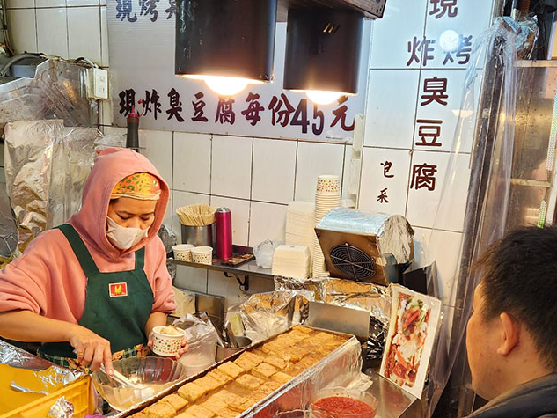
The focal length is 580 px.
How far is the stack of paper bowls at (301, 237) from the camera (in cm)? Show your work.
Edges: (313, 202), (310, 266)
True size: about 31.7 cm
Size in the image = sqrt((313 - 310)^2 + (266 - 202)^2) = 64 px
Depth = focal length * true size / size in the image = 580 * 31.7 / 64 = 287.3 cm
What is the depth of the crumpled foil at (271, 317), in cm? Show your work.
Edges: (241, 325), (306, 298)
True size: about 32.8 cm
Size in the image = sqrt((306 - 241)^2 + (325 - 298)^2) = 70 px
Depth = focal length * true size / size in the image = 580 * 32.8 / 70 = 271.8 cm
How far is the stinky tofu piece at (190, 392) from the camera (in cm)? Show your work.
Edges: (177, 392), (206, 391)
True size: about 9.0 cm
Size in the image = sqrt((206 - 177)^2 + (392 - 391)^2) = 29 px
Depth = focal length * true size / size in the image = 580 * 9.0 / 29 = 180.0 cm
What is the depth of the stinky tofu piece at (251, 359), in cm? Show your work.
Edges: (235, 360), (263, 361)
True size: about 10.3 cm
Size in the image = sqrt((263 - 235)^2 + (361 - 360)^2) = 28 px
Depth = focal length * true size / size in the image = 580 * 10.3 / 28 = 213.4 cm
